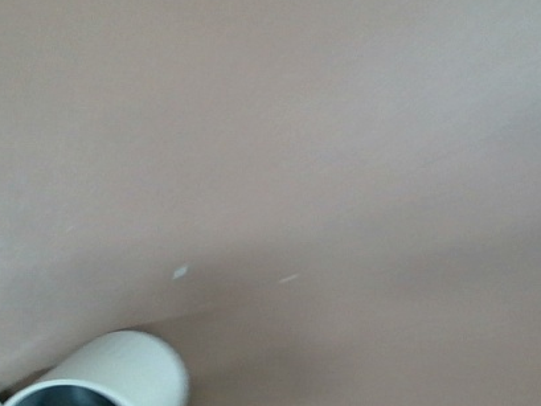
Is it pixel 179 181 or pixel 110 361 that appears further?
pixel 179 181

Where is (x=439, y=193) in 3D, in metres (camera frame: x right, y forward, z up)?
(0.108, 0.321, 0.006)

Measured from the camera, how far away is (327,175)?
0.325m

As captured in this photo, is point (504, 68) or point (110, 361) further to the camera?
point (504, 68)

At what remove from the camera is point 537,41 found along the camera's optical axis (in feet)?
1.025

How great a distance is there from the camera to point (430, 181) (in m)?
0.321

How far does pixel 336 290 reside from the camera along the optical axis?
328 millimetres

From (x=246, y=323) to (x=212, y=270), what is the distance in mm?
41

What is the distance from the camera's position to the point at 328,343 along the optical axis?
0.331 metres

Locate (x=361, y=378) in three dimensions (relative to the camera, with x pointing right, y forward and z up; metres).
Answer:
(0.061, 0.331, -0.118)

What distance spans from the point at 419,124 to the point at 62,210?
0.759 ft

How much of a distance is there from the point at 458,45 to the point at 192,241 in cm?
20.6

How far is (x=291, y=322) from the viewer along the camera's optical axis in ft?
1.087

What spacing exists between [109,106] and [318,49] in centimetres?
13.3

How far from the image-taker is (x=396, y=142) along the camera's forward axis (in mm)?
321

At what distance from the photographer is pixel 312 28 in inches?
12.60

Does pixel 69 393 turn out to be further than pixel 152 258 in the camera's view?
No

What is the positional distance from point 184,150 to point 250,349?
0.136 meters

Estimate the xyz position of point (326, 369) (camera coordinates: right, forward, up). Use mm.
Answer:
(37, 332, -111)

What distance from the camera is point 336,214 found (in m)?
0.326
